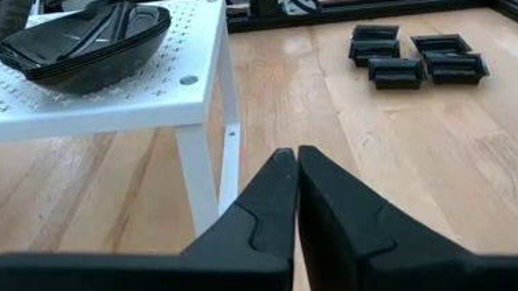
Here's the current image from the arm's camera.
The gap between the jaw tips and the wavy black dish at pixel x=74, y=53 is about 140 mm.
